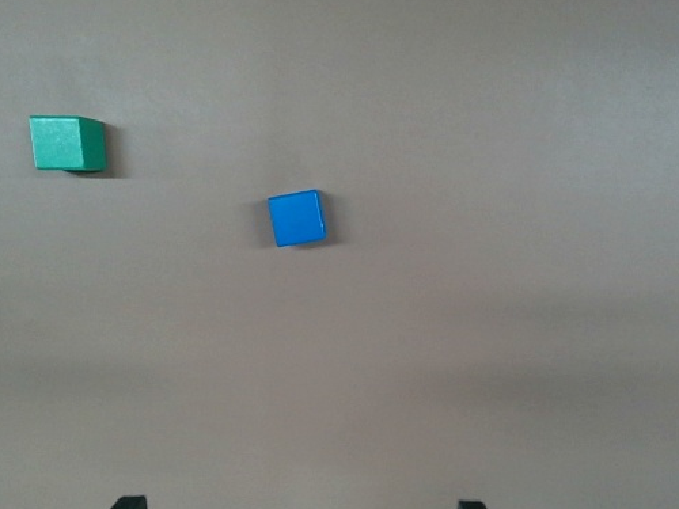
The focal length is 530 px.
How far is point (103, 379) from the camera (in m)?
0.62
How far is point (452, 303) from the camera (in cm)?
59.2
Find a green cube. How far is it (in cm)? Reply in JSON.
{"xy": [65, 144], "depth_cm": 50.0}
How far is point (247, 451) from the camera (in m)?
0.64
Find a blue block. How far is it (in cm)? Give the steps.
Position in the image: (296, 217)
Edge pixels: (270, 223), (325, 214)
Apparent size = √((325 - 270)² + (223 - 214)²) = 56 px
Physical size ≈ 5.5 cm
Distance = focal length × physical size / apparent size = 530 × 5.5 / 56 = 52.1 cm
